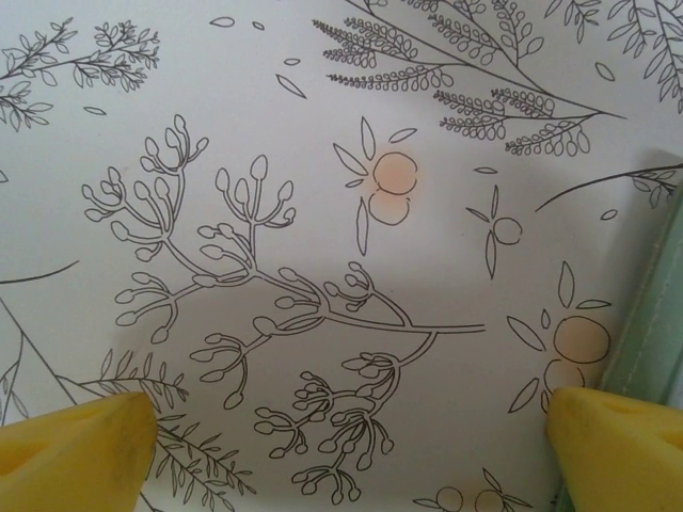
Say the depth of pixel (487, 285). The camera is 97 mm from pixel (487, 285).
What depth does the camera see pixel (62, 342) at? Roughly 102 mm.
Can you tell how far pixel (624, 145) is from the camera? Roughly 96 mm.
Estimate the distance from the camera to pixel (266, 445). The camera is 99 mm from pixel (266, 445).
Range to pixel (94, 121)? Maybe 104 mm.
Guess how far pixel (288, 140) is from the lens. I'd estimate 101 mm.
What's the depth of pixel (612, 321) in this frame? It's 95 mm away.
